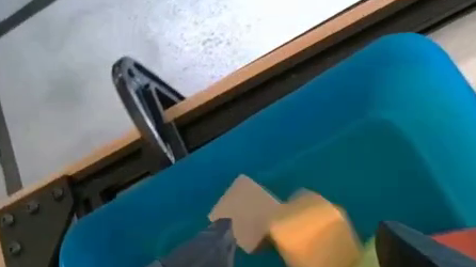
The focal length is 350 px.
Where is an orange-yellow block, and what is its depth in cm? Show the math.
Pixel: (317, 244)
Endpoints: (282, 257), (349, 222)
Size in the image = √((349 − 282)² + (257 − 222)²) = 76 px
Actual size ≈ 3.5 cm
Depth = focal length × actual size ÷ size in the image = 350 × 3.5 ÷ 76 = 16.1 cm
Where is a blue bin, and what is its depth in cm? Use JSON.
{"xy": [383, 137], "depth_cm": 19.2}
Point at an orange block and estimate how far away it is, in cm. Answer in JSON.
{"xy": [473, 241], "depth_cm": 14.5}
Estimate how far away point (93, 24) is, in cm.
135.3
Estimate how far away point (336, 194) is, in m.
0.194
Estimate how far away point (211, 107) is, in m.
0.212
